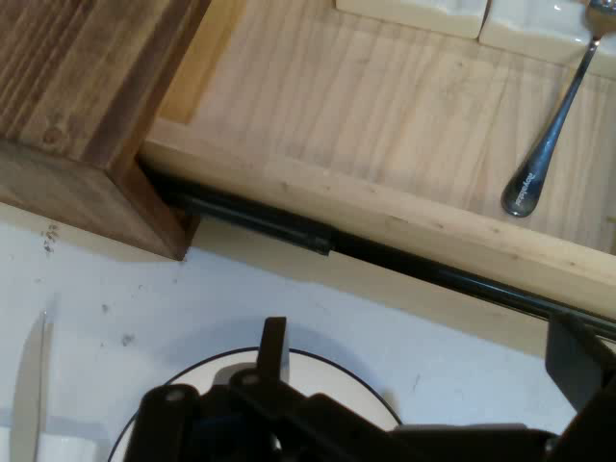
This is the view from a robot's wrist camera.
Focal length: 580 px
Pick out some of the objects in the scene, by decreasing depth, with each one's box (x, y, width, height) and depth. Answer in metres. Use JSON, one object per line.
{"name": "wooden drawer", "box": [141, 0, 475, 318], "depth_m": 0.398}
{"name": "white ceramic dish", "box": [479, 0, 137, 78], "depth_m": 0.398}
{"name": "metal fork", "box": [501, 0, 115, 218], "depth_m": 0.376}
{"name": "metal knife", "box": [10, 312, 36, 150], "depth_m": 0.354}
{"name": "white plate", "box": [110, 348, 289, 114], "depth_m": 0.338}
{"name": "wooden drawer", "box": [0, 0, 210, 259], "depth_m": 0.286}

